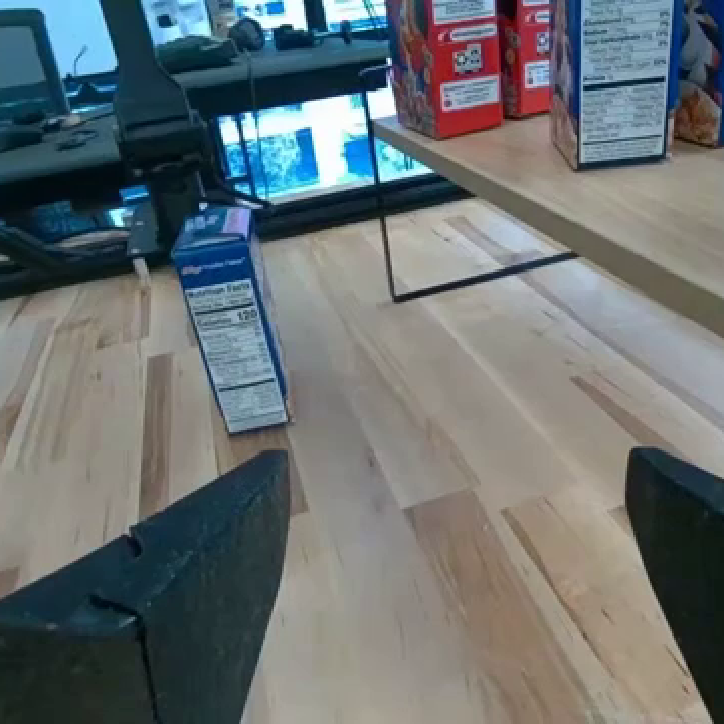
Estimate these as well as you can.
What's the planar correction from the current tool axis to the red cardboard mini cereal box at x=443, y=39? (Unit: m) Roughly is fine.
0.01 meters right and 0.10 meters up
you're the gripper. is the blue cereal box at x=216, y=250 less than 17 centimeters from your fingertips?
no
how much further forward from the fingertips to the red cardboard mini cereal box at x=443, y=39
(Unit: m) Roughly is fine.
about 0.30 meters
